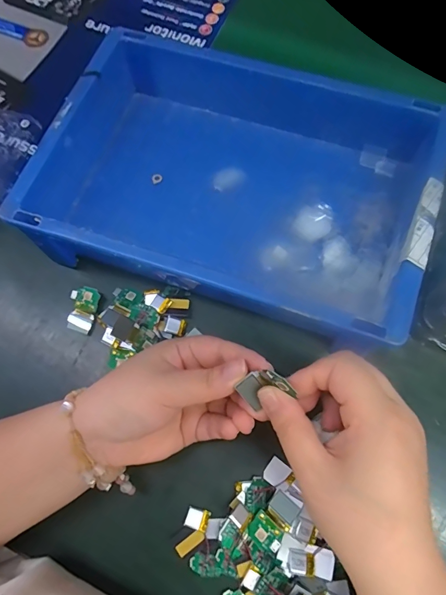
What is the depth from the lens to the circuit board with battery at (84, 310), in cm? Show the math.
Edge pixels: (89, 287), (77, 332)
Real size parallel to the image plane ≈ 4.0 cm
Size in pixels = √((89 − 77)² + (332 − 287)²) = 47 px
Focal length ≈ 390 px
Depth = focal length × real size ÷ size in pixels = 390 × 4.0 ÷ 47 = 33.2 cm
